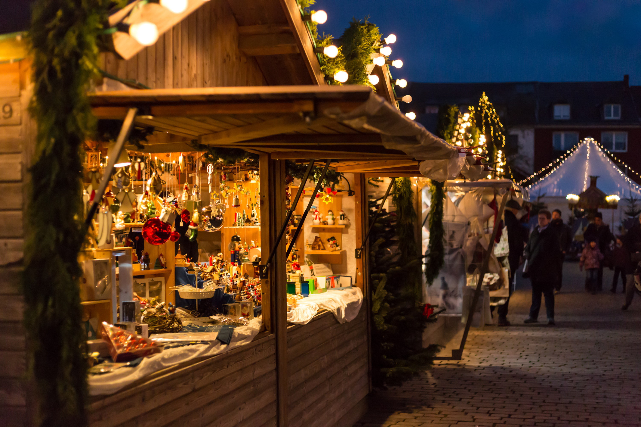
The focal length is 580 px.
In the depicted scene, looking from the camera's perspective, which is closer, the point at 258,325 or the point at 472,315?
the point at 258,325

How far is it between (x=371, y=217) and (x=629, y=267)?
22.7 feet

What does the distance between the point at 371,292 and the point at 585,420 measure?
2508mm

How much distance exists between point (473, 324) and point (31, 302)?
8977 mm

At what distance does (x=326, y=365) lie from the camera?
17.5ft

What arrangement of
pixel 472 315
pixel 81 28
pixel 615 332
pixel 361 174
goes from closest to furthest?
1. pixel 81 28
2. pixel 361 174
3. pixel 472 315
4. pixel 615 332

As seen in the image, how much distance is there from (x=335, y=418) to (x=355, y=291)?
1453 mm

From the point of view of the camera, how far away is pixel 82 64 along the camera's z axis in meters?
2.47

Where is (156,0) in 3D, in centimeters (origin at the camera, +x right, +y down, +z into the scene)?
(-78, -102, 278)

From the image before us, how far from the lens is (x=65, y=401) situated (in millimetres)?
2434

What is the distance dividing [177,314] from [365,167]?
7.28 ft

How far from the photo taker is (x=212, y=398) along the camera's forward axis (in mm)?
3635

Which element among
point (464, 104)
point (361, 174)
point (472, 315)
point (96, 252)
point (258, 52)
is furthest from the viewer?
point (464, 104)

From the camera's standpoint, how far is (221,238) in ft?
23.6

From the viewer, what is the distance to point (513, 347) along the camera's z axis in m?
8.96

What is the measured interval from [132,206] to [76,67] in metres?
1.40

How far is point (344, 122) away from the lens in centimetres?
268

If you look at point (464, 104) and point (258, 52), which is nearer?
point (258, 52)

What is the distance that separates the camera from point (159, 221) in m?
4.59

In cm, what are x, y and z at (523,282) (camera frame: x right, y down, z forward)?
(634, 216, 1816)

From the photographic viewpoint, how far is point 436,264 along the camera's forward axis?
8.37 m

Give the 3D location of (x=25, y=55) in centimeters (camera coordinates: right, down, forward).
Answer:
(-133, -71, 262)

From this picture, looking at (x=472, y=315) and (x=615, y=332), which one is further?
(x=615, y=332)
